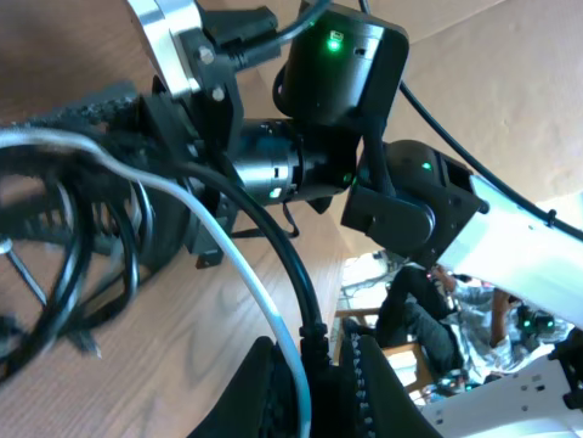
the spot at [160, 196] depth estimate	17.7 cm.
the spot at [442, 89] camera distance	74.6 cm.
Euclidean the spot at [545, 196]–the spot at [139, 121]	84.7 cm.
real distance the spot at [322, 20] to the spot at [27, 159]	15.4 cm.
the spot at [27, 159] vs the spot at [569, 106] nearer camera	The spot at [27, 159].
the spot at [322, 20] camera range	20.7 cm.
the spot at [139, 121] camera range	21.3 cm.
